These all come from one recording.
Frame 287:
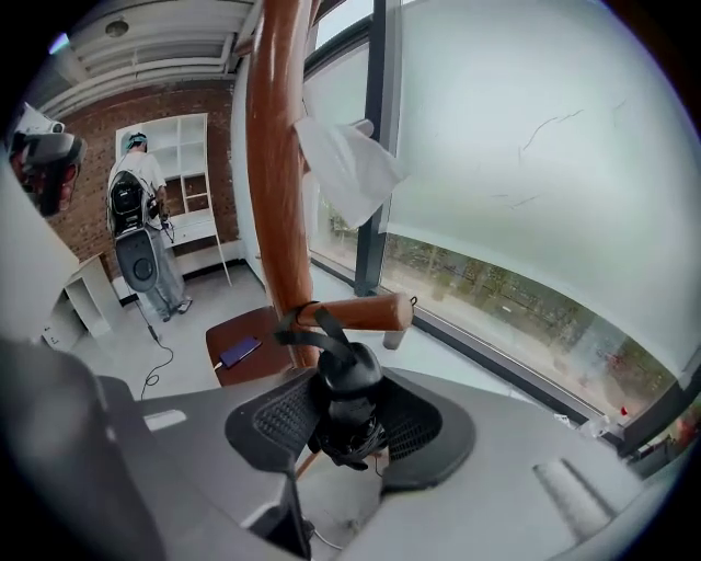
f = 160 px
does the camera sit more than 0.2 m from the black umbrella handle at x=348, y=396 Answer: No
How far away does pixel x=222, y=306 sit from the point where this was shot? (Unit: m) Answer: 1.34 m
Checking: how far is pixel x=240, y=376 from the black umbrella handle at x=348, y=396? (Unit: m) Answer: 0.55 m
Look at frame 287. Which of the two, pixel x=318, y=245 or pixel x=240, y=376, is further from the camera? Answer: Pixel x=318, y=245
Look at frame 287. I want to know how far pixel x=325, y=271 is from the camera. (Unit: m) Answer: 1.15 m
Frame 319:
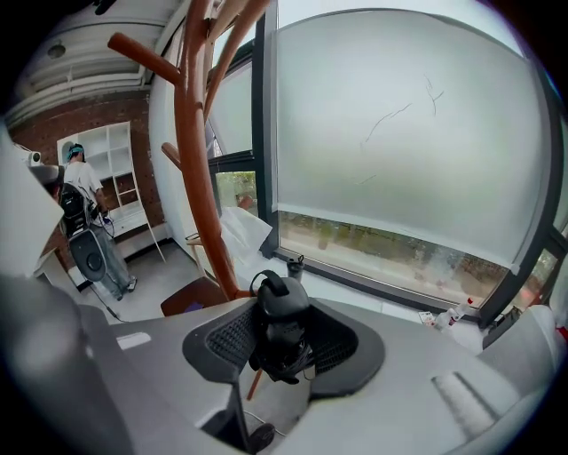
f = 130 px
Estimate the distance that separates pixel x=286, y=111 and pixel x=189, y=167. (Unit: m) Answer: 0.79 m
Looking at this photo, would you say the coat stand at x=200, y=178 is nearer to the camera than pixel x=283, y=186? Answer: Yes
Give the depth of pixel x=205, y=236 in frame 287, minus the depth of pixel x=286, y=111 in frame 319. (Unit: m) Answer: 0.65 m
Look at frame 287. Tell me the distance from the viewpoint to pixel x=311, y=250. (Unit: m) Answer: 1.42 m
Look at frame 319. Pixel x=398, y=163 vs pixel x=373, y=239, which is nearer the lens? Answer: Pixel x=398, y=163
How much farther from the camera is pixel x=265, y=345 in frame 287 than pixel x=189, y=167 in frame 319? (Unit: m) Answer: 0.44 m
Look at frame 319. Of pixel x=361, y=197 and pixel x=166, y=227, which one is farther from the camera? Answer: Pixel x=166, y=227
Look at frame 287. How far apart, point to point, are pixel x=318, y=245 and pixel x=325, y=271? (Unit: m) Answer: 0.30 m
